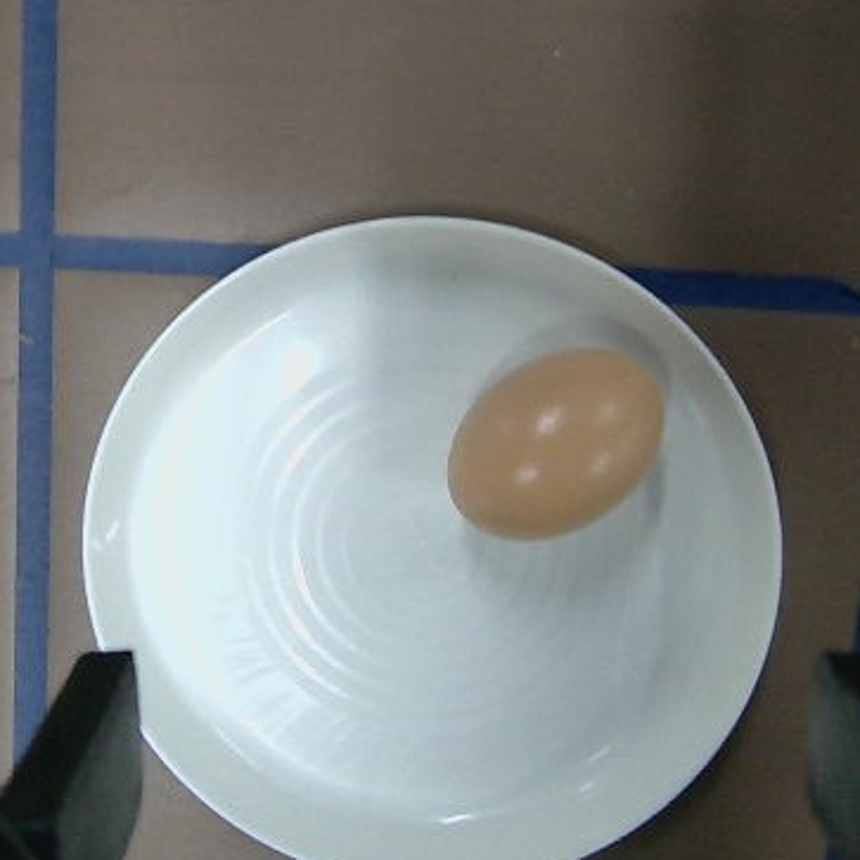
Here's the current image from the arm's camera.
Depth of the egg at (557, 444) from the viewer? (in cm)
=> It's about 28.1 cm away.
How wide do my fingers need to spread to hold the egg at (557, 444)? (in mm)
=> Looks like 44 mm.
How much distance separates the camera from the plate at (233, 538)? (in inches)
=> I'd say 11.9 in.
